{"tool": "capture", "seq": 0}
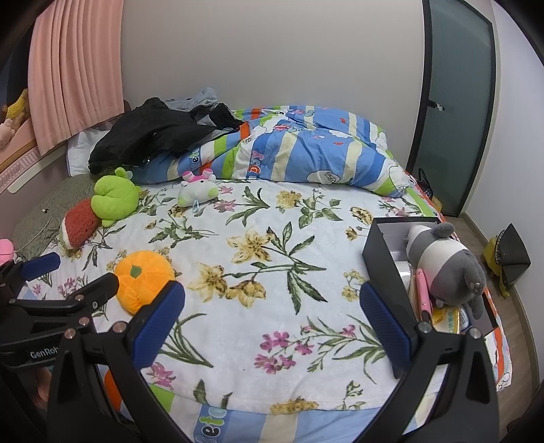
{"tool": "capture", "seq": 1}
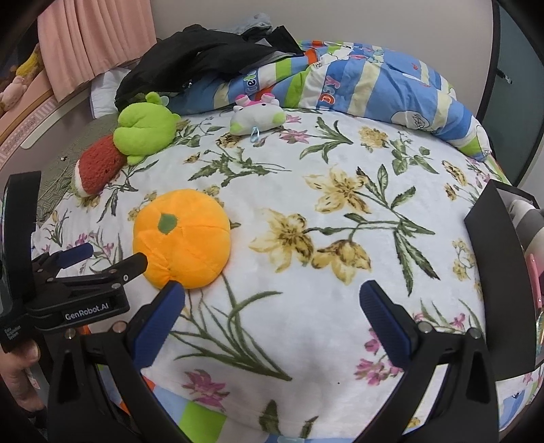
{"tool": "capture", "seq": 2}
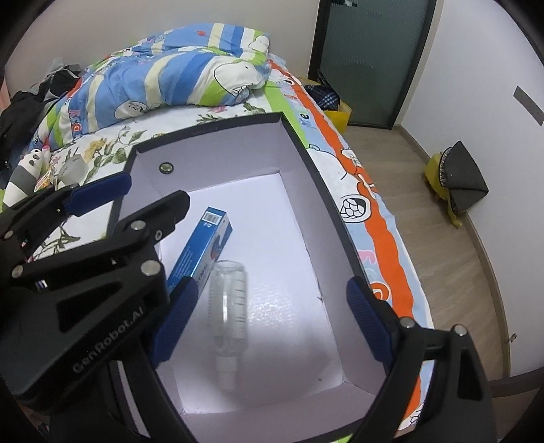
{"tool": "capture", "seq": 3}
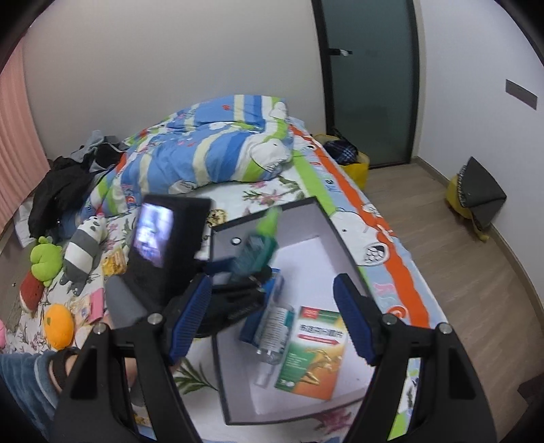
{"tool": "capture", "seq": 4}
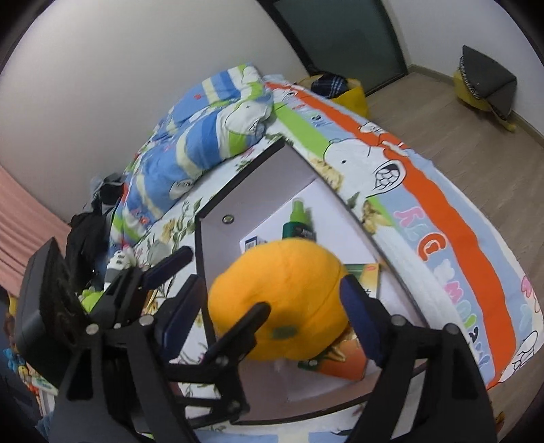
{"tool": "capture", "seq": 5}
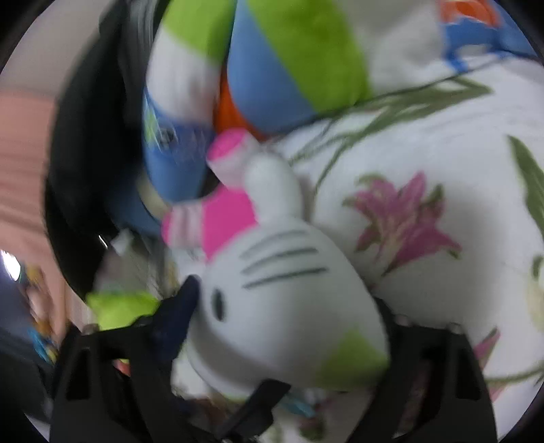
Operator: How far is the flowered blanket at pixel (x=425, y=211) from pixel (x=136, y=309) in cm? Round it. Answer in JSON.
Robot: {"result_cm": 38}
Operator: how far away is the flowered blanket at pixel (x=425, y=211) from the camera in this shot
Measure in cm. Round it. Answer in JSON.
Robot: {"result_cm": 8}
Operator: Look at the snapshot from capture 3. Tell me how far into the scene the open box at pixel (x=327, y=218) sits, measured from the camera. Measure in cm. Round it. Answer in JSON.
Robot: {"result_cm": 33}
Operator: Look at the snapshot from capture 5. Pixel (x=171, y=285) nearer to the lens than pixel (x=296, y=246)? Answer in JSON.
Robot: {"result": false}
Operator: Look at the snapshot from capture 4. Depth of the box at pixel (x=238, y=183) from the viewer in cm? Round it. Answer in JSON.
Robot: {"result_cm": 33}
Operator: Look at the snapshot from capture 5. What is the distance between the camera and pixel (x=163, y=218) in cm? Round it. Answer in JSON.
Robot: {"result_cm": 23}
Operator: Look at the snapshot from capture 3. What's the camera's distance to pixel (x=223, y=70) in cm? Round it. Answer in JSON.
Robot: {"result_cm": 94}
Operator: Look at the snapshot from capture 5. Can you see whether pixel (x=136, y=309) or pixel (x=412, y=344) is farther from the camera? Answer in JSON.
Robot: {"result": "pixel (x=136, y=309)"}
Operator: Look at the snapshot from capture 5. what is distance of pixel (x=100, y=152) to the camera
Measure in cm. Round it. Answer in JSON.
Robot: {"result_cm": 14}
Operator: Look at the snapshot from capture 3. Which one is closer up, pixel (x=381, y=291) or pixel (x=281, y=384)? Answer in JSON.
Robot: {"result": "pixel (x=281, y=384)"}
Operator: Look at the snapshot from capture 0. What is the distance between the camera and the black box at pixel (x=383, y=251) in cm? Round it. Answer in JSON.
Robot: {"result_cm": 36}
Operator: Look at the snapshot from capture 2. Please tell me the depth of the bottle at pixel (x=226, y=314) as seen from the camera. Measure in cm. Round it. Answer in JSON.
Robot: {"result_cm": 20}
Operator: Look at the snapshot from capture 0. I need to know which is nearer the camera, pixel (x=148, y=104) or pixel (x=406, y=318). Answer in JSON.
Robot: {"result": "pixel (x=406, y=318)"}
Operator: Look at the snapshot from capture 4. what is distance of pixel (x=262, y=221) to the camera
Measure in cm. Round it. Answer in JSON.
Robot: {"result_cm": 40}
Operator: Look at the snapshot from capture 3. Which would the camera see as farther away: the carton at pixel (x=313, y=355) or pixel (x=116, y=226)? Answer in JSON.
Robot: {"result": "pixel (x=116, y=226)"}
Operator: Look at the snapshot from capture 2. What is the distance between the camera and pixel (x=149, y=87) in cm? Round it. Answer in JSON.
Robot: {"result_cm": 37}
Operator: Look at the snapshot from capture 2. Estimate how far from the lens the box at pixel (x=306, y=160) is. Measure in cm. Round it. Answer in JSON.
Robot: {"result_cm": 20}
